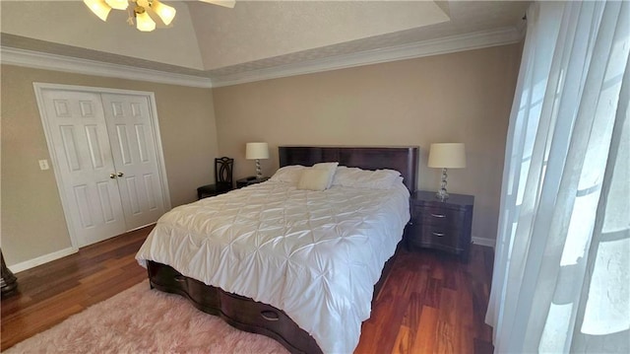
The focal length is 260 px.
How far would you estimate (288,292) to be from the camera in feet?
4.97

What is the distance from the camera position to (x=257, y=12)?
3.05m

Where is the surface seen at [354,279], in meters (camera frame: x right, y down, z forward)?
(0.23, 0.60, 1.51)

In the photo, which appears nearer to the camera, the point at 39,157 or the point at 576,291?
the point at 576,291

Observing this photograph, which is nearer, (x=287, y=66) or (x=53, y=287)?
(x=53, y=287)

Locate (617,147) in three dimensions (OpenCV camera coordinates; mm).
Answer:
(705, -69, 604)

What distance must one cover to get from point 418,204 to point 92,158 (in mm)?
4252

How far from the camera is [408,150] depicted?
10.2 feet

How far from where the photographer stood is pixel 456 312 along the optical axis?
202 cm

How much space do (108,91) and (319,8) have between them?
3061 millimetres

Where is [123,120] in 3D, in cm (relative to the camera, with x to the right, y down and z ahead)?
(-280, -82, 380)

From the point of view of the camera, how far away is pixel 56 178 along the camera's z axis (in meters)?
3.17

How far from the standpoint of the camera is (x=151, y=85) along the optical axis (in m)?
4.03

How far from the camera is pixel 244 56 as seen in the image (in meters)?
3.62

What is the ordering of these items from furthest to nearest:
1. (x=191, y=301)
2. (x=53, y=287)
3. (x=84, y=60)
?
1. (x=84, y=60)
2. (x=53, y=287)
3. (x=191, y=301)

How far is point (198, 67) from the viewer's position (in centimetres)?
399

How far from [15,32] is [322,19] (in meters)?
2.90

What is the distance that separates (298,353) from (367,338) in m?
0.50

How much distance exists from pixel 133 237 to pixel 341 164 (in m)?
3.19

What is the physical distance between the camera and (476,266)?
2.65 metres

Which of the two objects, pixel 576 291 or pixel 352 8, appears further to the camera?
pixel 352 8

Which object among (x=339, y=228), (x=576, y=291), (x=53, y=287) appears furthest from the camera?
(x=53, y=287)

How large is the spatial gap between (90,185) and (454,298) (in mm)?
4517
